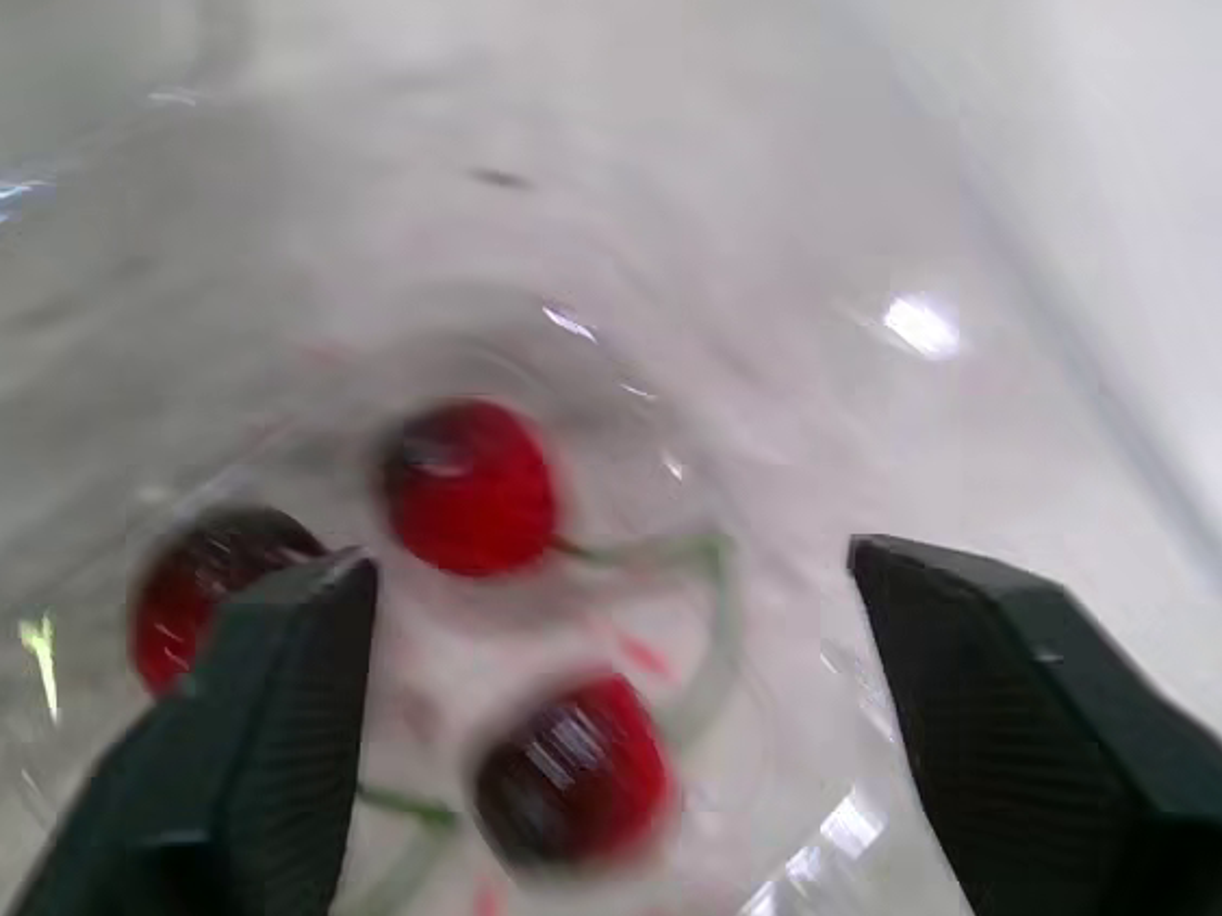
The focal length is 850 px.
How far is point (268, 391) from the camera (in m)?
0.140
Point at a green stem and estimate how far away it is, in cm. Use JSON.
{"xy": [689, 715], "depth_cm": 14.6}
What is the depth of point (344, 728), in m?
0.087
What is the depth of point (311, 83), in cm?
14.9
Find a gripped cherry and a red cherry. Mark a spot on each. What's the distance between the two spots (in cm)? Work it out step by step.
Gripped cherry: at (574, 786), depth ≈ 12.2 cm
Red cherry: at (467, 487), depth ≈ 13.3 cm
Difference in the image plane ≈ 4.6 cm
Depth difference = 13.3 − 12.2 = 1.1 cm
Straight-line distance = √(difference in the image plane² + depth difference²) = √(4.6² + 1.1²) = 4.7 cm
